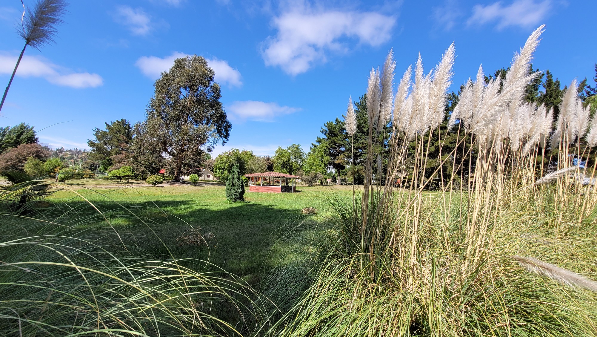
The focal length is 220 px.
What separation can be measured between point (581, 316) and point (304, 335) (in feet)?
5.96

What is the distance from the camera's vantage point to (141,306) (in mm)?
1113

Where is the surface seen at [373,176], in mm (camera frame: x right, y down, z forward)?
(834, 91, 2494)

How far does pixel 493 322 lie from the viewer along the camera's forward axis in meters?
1.47

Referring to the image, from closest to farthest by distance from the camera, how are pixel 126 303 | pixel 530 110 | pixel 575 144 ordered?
pixel 126 303, pixel 530 110, pixel 575 144

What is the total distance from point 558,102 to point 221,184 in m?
35.6

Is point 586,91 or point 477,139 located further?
point 586,91

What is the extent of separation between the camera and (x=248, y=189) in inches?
1111

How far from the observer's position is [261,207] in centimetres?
1093

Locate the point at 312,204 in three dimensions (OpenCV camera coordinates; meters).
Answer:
(0.55, 1.41, 8.84)

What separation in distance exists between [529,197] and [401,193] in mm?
3184

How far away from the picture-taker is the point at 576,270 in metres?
1.99

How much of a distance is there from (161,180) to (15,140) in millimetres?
24333

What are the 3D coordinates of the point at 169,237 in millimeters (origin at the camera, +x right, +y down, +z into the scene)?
(-2806, 1489, 4883)

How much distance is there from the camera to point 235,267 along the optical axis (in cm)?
328

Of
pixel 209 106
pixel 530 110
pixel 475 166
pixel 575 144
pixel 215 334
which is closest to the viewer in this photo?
pixel 215 334

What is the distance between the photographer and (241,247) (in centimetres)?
435

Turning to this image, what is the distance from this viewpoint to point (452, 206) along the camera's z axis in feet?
11.1

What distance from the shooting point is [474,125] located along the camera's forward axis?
6.16 ft

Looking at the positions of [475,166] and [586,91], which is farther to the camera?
[586,91]

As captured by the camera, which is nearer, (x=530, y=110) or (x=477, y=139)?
(x=477, y=139)

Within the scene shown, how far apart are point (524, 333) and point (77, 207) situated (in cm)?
361

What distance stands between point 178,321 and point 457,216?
3.27m
